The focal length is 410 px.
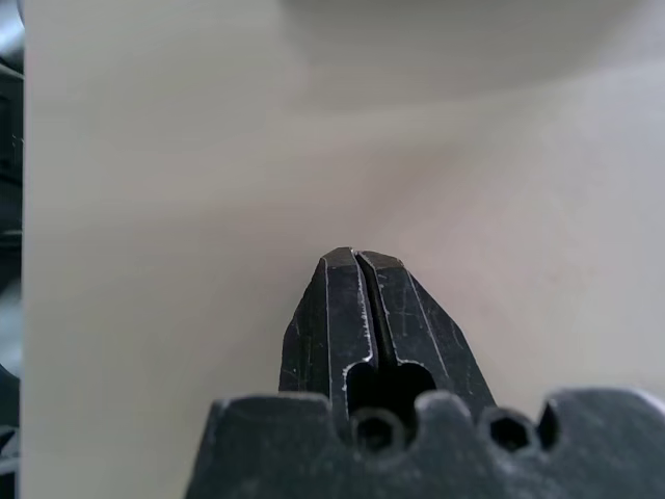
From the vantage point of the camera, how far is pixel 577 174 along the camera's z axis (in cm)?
10.9

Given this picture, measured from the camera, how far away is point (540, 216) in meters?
0.106

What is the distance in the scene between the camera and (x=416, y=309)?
70mm

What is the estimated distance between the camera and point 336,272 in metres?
0.077

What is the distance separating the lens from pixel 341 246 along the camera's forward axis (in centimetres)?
10.0

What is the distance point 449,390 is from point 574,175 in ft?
0.266

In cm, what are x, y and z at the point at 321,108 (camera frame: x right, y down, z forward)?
(-0.1, -3.8, 11.1)

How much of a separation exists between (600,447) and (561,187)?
0.258 ft

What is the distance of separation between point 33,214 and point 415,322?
105 millimetres

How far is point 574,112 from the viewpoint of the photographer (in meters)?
0.112

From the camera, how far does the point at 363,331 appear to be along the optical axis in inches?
2.57

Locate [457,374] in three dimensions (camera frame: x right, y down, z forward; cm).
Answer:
(1.9, 1.9, 6.0)

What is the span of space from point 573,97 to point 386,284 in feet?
0.276

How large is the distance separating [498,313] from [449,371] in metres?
0.046

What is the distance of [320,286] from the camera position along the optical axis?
76 mm

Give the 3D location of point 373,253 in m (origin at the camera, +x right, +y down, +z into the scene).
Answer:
(0.010, 0.001, 0.093)

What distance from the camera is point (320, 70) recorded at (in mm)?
115
